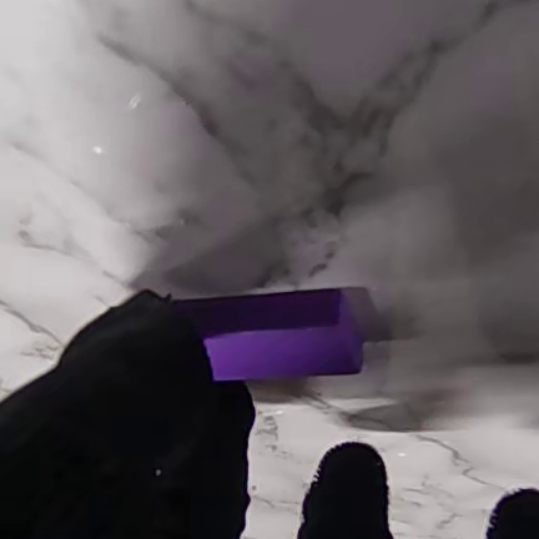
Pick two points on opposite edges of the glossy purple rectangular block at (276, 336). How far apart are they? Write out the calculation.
Physical size: about 1.5 cm
Opposite edges: (273, 292), (280, 380)
Apparent size = sqrt((280 - 273)^2 + (380 - 292)^2) = 88 px
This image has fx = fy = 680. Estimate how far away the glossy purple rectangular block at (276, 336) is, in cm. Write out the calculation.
Distance = focal length * physical size / apparent size = 680 * 1.5 / 88 = 11.6 cm
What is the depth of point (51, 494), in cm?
6.5
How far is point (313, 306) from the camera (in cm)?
10.7
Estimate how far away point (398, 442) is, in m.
0.180
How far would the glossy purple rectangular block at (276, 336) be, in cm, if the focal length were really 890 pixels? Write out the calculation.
Distance = focal length * physical size / apparent size = 890 * 1.5 / 88 = 15.2 cm
